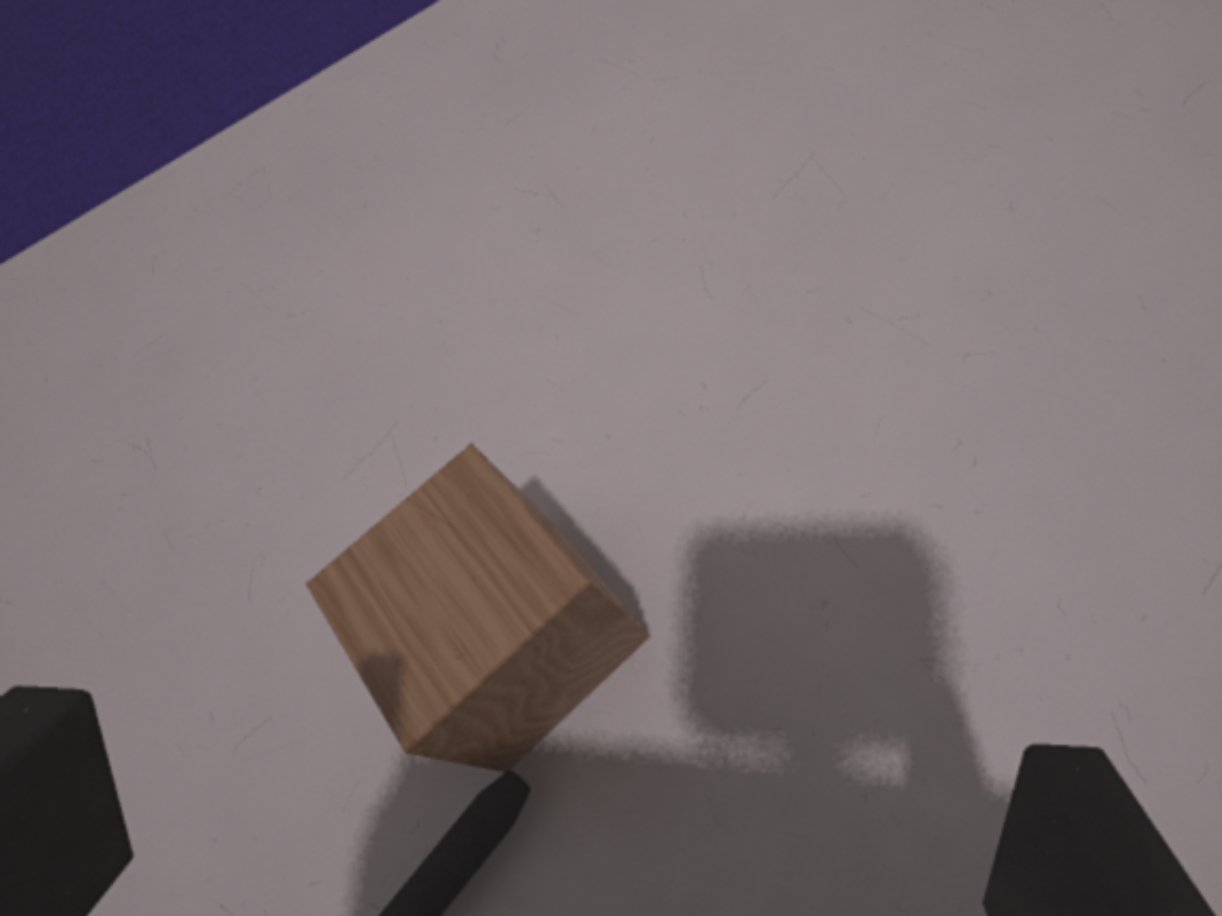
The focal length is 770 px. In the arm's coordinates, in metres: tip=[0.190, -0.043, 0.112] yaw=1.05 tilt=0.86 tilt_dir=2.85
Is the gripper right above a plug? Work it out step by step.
Plug: at (448, 865)
Where the gripper would land if it went straight down: (717, 822)
Gap right in the picture ≈ -0.053 m
Gap up in the picture ≈ -0.011 m
Picture right, in the arm's axes = (cos(yaw), sin(yaw)) = (cos(1.05), sin(1.05)) = (0.498, 0.867)
Picture up, in the arm's axes = (-sin(yaw), cos(yaw)) = (-0.867, 0.498)
Move = gap right × picture right + gap up × picture up = -0.053 × (0.498, 0.867) + (-0.011) × (-0.867, 0.498) = (-0.017, -0.051) m
New position = tip + move = (0.190, -0.043) + (-0.017, -0.051) = (0.173, -0.094) m
Distance to move = √((-0.017)² + (-0.051)²) = 0.054 m
Lined up (within 0.02 m)? 0.054 ≥ 0.02, so no
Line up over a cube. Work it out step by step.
Cube: at (474, 617)
Where the gripper would land if it went straight down: (717, 822)
Gap right in the picture ≈ -0.039 m
Gap up in the picture ≈ 0.031 m
Picture right, in the arm's axes = (cos(yaw), sin(yaw)) = (cos(1.05), sin(1.05)) = (0.498, 0.867)
Picture up, in the arm's axes = (-sin(yaw), cos(yaw)) = (-0.867, 0.498)
Move = gap right × picture right + gap up × picture up = -0.039 × (0.498, 0.867) + 0.031 × (-0.867, 0.498) = (-0.046, -0.018) m
New position = tip + move = (0.190, -0.043) + (-0.046, -0.018) = (0.144, -0.061) m
Distance to move = √((-0.046)² + (-0.018)²) = 0.049 m
Lined up before the move (within 0.02 m)? 0.049 ≥ 0.02, so no
